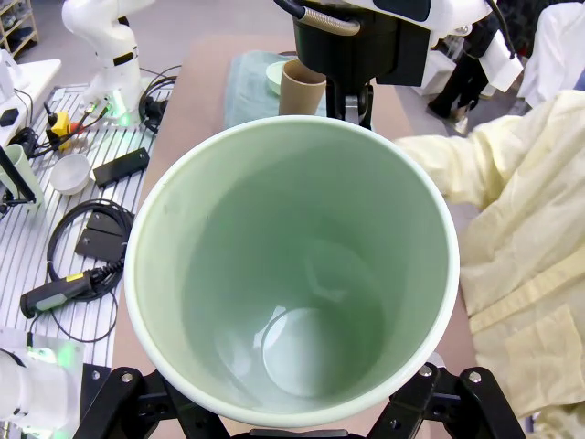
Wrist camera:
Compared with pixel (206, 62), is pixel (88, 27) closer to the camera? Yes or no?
yes

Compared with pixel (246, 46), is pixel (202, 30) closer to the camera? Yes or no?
no

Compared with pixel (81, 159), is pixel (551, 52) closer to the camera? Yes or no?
no

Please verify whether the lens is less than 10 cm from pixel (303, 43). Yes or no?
no

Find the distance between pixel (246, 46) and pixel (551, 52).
152.3 cm

